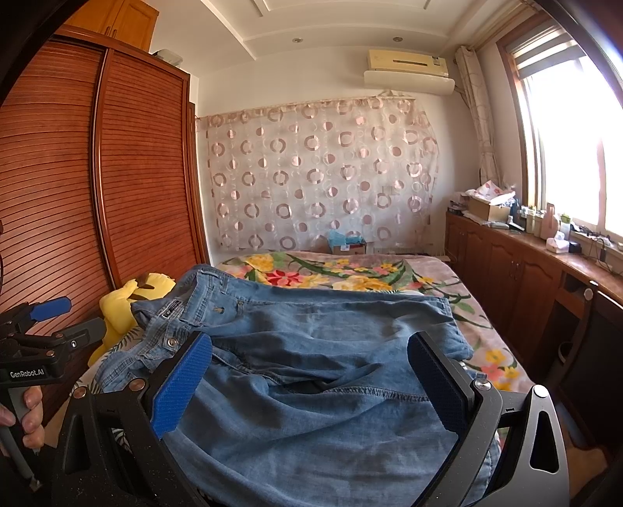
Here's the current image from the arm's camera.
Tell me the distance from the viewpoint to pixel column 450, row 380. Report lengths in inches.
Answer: 2.9 inches.
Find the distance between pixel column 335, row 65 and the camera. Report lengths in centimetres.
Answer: 176.8 centimetres.
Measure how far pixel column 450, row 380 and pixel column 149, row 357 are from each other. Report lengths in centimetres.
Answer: 28.1 centimetres.
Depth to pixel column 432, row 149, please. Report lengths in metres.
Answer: 1.867 metres.
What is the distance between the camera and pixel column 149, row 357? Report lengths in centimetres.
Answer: 22.8 centimetres.
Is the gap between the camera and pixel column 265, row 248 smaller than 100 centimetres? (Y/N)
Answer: N.
